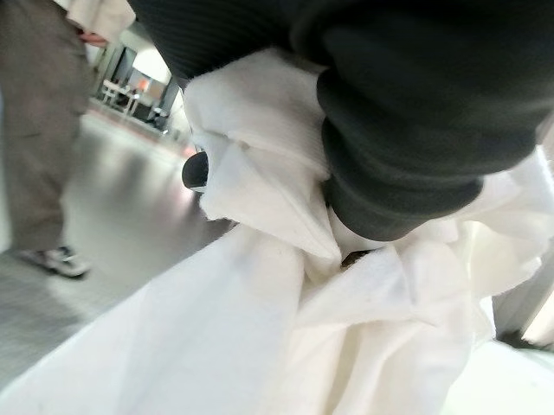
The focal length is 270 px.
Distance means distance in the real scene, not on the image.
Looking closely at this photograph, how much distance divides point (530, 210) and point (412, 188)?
47 millimetres

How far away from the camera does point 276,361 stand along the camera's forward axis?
73 mm

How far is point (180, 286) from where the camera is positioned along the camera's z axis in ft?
0.264

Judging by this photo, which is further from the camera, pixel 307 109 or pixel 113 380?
pixel 113 380

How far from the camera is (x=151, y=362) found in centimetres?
7.3

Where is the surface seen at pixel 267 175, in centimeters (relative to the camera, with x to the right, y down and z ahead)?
(-0.4, -1.3, 7.2)

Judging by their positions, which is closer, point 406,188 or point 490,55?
point 490,55

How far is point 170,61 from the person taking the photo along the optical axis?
0.248 ft

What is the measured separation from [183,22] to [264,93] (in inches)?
0.96

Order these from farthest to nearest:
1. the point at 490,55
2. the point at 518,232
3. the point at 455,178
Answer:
the point at 518,232 → the point at 455,178 → the point at 490,55

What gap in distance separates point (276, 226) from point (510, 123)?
55 millimetres

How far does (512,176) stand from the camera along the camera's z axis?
0.268ft

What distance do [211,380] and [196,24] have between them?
9.0 centimetres

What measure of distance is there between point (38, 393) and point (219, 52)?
131 mm

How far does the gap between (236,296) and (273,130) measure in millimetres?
46

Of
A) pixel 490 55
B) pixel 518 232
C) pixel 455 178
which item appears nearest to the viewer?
pixel 490 55

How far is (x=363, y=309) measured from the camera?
8.2 centimetres

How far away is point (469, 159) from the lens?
0.200 feet

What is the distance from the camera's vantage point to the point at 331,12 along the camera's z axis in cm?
5.5

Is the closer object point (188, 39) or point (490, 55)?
point (490, 55)

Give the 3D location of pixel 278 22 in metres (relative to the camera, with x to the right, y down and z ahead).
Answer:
(-0.001, -0.046, 0.063)

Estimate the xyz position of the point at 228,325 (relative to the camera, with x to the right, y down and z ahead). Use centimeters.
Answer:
(-1.5, 2.8, 7.3)

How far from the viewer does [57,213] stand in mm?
875
